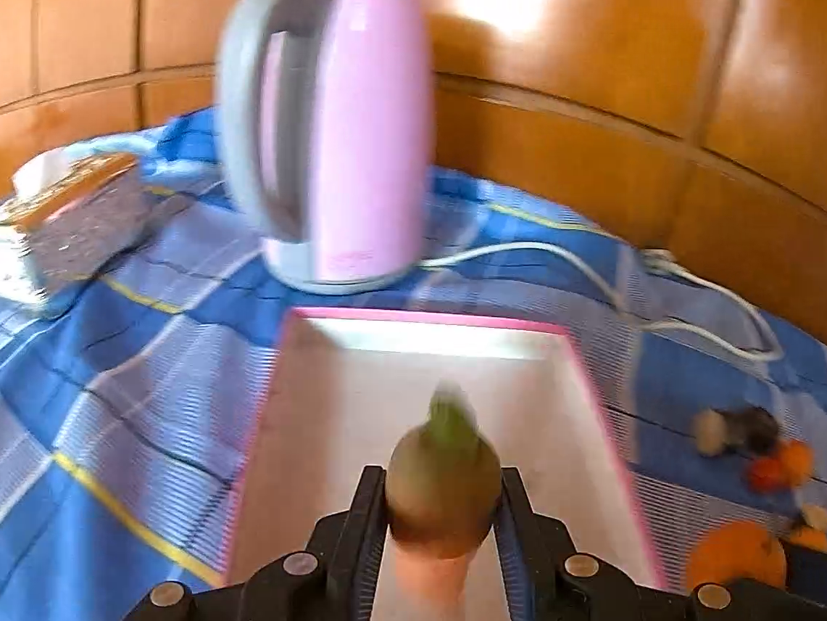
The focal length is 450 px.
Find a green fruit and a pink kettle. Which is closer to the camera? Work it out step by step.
Green fruit: pixel (443, 473), depth ≈ 10.0 cm
Pink kettle: pixel (323, 61), depth ≈ 22.2 cm
Compare the depths: 10.0 < 22.2
Answer: green fruit
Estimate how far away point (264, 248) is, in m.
0.341
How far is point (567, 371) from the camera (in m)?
0.279
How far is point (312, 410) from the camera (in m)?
0.247
